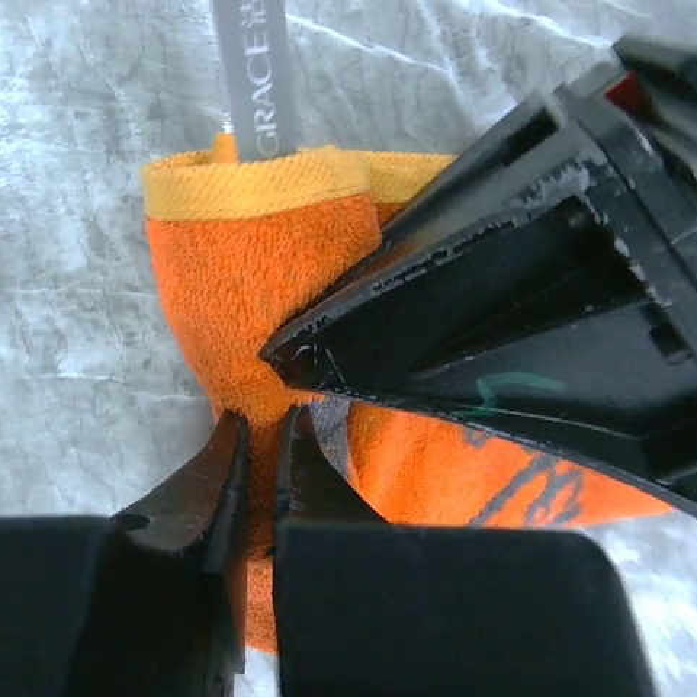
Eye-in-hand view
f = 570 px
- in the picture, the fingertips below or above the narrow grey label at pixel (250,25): below
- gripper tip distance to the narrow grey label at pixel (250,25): 97 millimetres
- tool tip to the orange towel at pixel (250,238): 49 millimetres
